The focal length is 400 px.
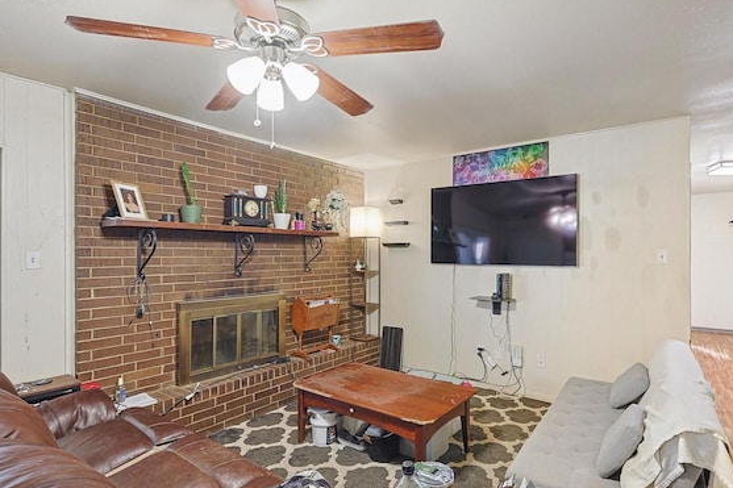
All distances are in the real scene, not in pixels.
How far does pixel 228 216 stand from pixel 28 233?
4.11 feet

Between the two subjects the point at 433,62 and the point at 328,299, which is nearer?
the point at 433,62

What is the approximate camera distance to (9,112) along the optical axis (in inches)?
95.5

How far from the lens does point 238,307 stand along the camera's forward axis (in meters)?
3.35

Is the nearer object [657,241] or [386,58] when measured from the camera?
[386,58]

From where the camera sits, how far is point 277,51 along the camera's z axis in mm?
1549

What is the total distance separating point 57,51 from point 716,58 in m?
3.37

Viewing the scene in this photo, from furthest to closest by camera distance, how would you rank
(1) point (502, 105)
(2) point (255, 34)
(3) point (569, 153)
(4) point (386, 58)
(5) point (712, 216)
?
(5) point (712, 216)
(3) point (569, 153)
(1) point (502, 105)
(4) point (386, 58)
(2) point (255, 34)

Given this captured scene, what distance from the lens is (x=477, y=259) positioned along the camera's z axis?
392cm

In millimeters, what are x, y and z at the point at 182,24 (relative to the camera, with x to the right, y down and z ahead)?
(-820, -980, 1850)

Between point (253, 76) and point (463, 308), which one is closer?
point (253, 76)

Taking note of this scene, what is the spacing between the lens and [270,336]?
3601 mm

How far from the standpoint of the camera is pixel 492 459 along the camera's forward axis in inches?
97.6

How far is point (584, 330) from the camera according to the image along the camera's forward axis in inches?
132

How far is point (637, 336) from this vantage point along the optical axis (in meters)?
3.11

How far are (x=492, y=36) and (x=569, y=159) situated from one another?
1.95 m

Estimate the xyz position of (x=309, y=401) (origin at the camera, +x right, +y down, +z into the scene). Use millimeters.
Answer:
(-374, 1052, 2671)

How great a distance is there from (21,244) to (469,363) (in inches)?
143

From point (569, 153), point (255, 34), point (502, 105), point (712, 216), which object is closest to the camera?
point (255, 34)

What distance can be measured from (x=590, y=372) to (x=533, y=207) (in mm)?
1490

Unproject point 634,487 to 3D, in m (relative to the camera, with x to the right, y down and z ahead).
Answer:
(1.00, 0.91, 1.45)

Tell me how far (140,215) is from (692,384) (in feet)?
10.8

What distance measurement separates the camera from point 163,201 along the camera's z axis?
3.00m
